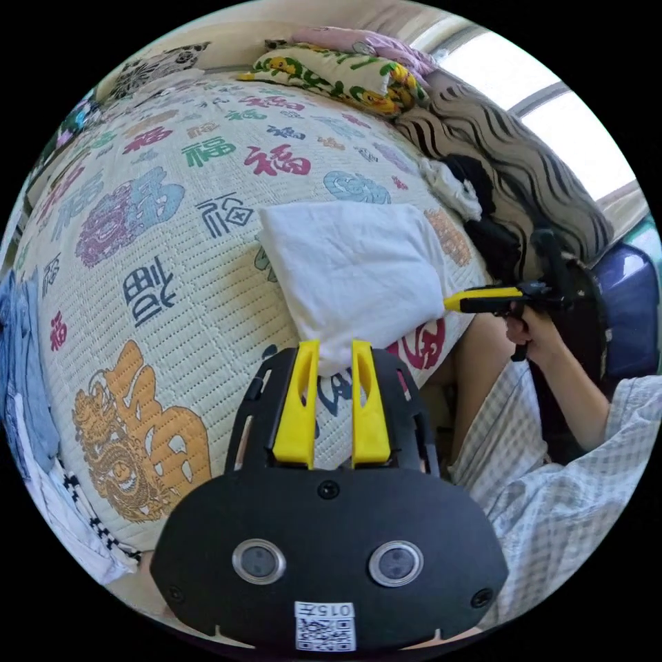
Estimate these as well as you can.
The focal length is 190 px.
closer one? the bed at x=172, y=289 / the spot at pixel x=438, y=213 bed at x=172, y=289
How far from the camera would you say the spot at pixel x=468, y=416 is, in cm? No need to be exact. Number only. 31
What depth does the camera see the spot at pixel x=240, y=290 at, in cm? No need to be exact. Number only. 19
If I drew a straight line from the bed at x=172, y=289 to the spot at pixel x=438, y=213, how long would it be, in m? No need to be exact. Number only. 0.60
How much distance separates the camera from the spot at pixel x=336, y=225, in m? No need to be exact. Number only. 0.19
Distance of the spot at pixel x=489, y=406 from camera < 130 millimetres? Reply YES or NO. NO
